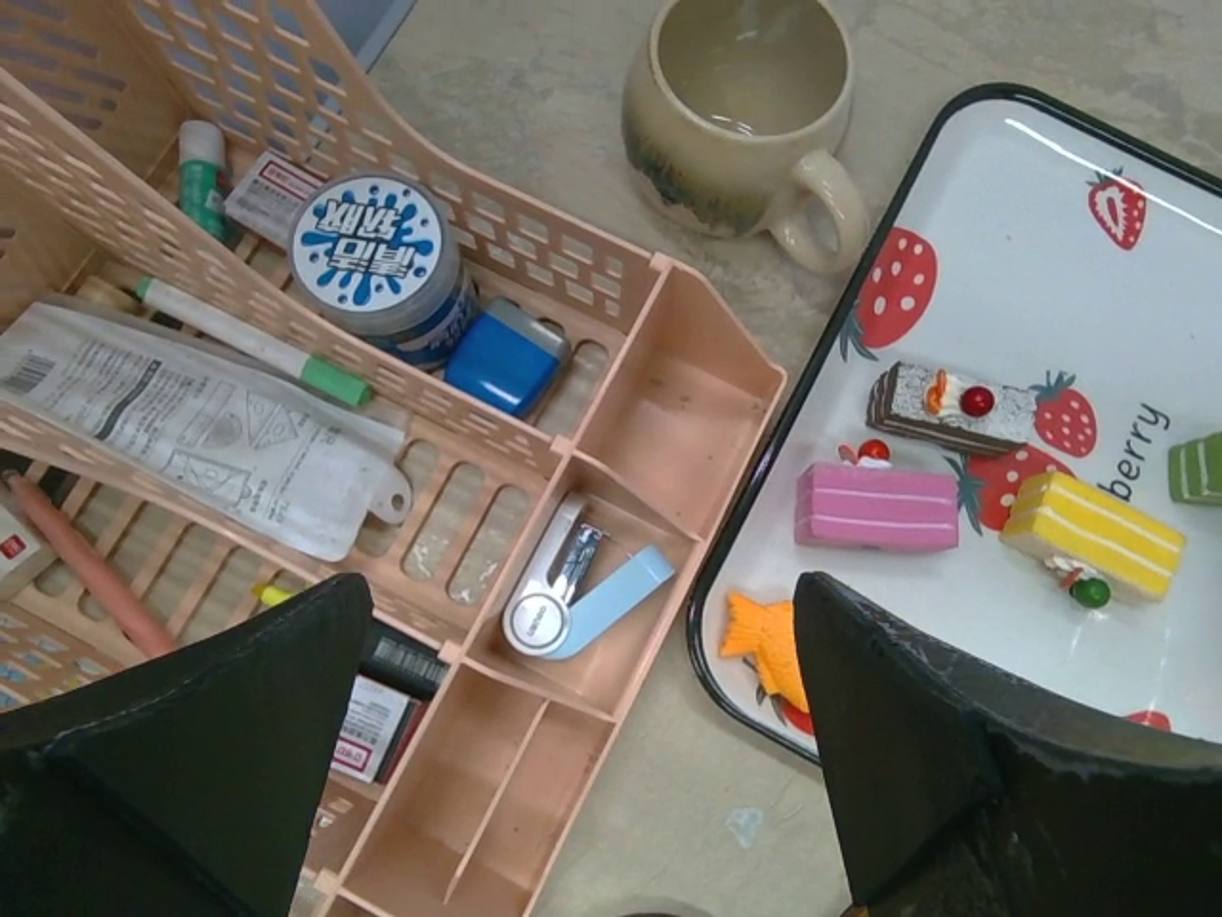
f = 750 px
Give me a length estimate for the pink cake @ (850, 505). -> roughly 3 in
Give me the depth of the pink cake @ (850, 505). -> roughly 13 in
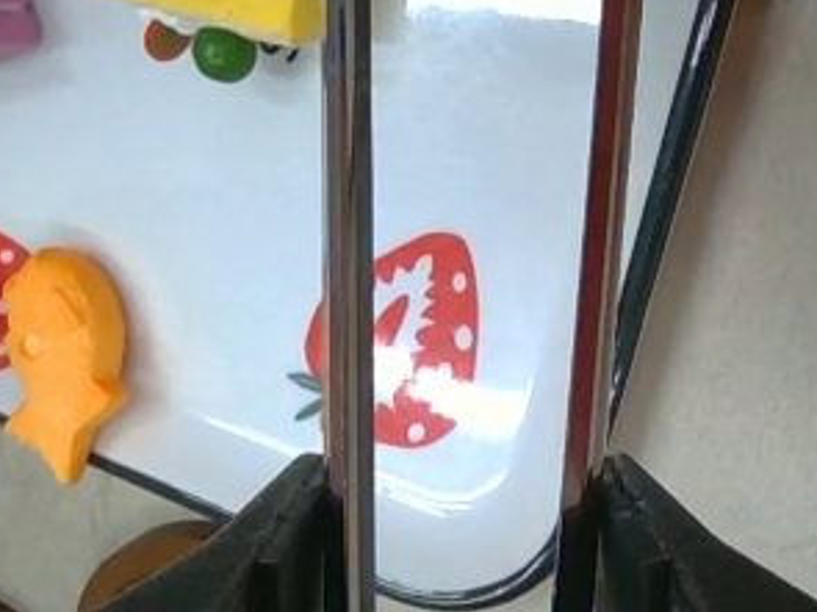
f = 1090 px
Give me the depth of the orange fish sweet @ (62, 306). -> roughly 11 in
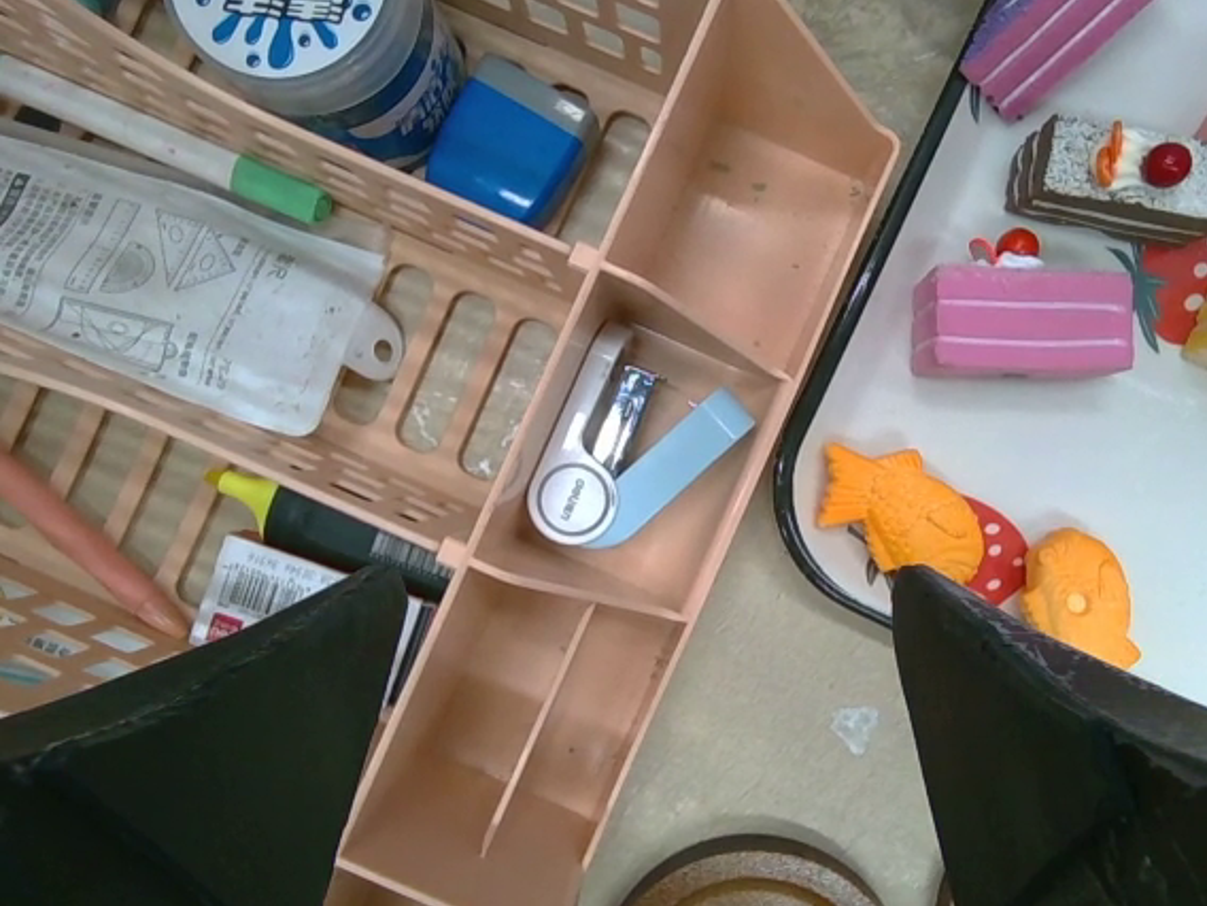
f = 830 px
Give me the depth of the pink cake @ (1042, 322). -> roughly 10 in
